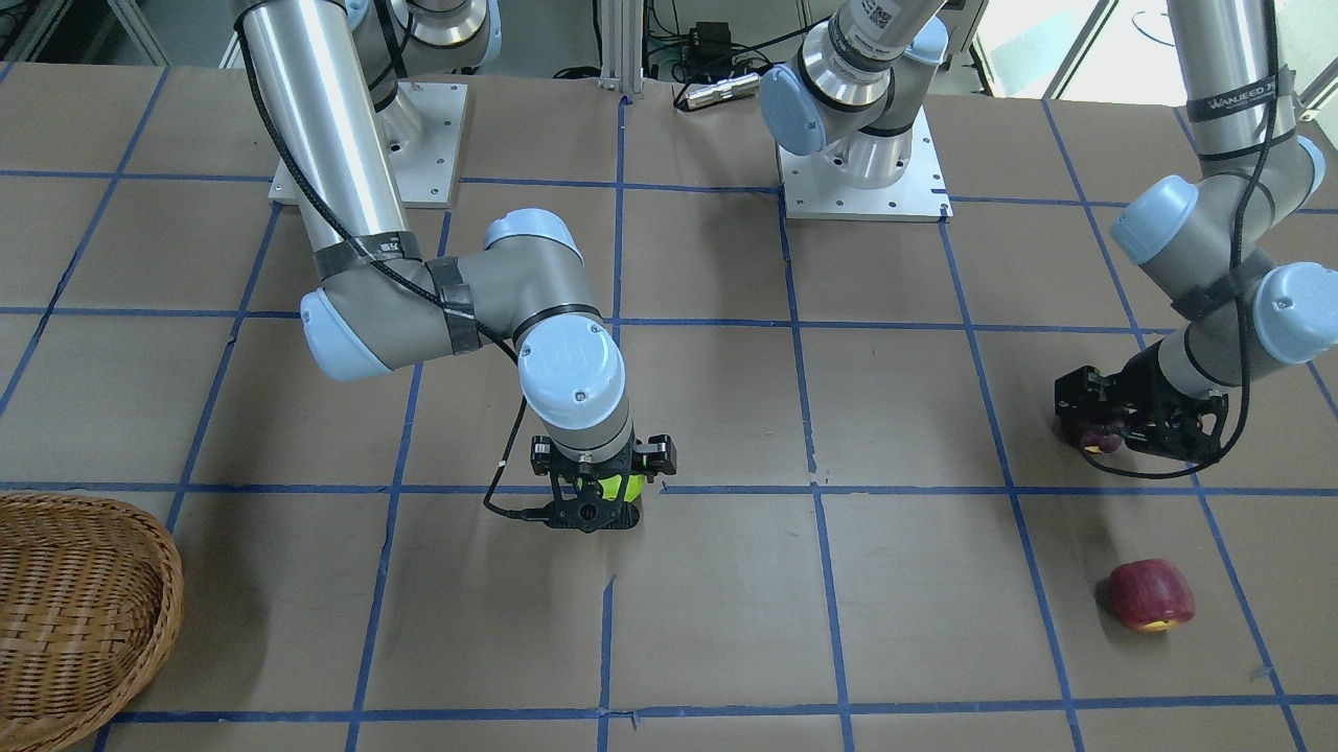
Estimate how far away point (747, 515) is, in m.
0.845
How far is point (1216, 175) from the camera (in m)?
0.672
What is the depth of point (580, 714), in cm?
73.3
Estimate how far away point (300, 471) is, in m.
0.847
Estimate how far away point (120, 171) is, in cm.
106.1
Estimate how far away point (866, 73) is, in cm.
83.1
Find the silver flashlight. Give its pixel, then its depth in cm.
(721, 90), 118.2 cm
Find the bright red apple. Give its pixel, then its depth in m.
(1151, 595), 0.755 m
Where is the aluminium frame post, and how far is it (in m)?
(622, 22), 1.086 m
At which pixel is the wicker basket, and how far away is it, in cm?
(93, 592), 75.2 cm
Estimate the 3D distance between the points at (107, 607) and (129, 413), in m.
0.243
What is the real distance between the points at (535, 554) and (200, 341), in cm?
52.6
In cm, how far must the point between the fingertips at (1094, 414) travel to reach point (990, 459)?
13.4
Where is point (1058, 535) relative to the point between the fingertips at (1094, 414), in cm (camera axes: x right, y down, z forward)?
-6.1, 14.1, -3.1
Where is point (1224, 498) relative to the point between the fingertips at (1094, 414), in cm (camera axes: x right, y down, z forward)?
15.9, 10.3, 0.2
